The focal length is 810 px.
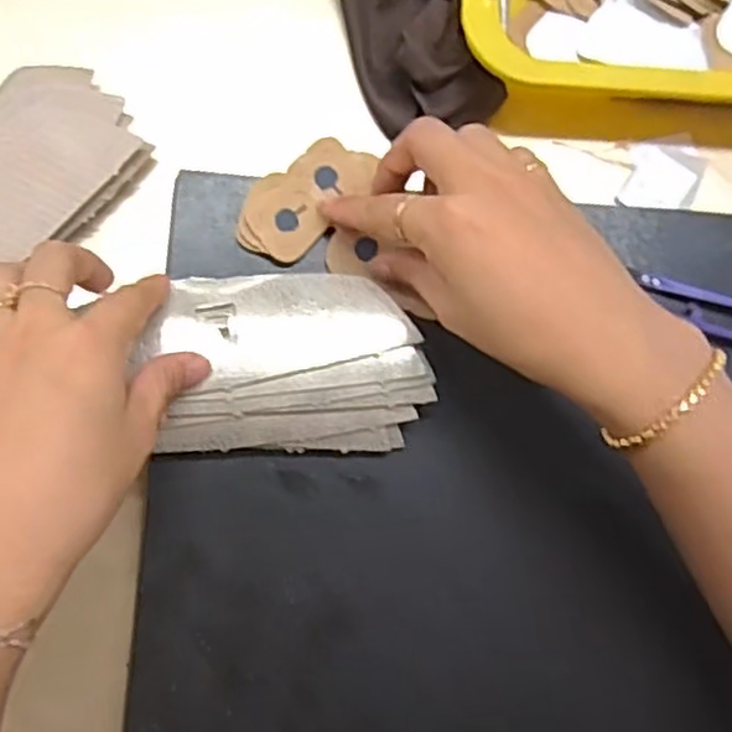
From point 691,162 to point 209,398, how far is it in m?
0.281

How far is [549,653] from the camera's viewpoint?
39.2 centimetres

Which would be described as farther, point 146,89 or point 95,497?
point 146,89

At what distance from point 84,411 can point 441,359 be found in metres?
0.180

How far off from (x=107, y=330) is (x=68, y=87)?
0.169 metres

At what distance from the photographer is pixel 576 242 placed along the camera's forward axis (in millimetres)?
320

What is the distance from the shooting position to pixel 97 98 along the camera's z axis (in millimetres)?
388

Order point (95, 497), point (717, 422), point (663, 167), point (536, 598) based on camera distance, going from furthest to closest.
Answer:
1. point (663, 167)
2. point (536, 598)
3. point (717, 422)
4. point (95, 497)

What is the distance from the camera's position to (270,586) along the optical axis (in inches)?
14.55

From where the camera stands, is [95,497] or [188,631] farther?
[188,631]

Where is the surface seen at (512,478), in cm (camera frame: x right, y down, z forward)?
(6.9, 5.4, 40.0)

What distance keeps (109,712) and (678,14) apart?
1.464ft

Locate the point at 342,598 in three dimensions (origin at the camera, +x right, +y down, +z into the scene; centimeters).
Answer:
(-1.1, 10.7, 37.2)

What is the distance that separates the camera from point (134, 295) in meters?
0.312

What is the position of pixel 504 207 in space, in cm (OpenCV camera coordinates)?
(5.3, -6.1, 32.1)

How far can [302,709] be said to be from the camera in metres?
0.365

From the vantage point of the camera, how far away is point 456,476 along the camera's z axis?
0.394 metres

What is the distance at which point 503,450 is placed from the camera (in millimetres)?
400

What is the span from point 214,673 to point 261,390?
13.0cm

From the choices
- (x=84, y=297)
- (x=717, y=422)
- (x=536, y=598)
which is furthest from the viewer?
(x=536, y=598)

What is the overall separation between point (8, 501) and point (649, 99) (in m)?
0.369

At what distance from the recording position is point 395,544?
38.3 cm

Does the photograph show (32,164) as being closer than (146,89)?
Yes
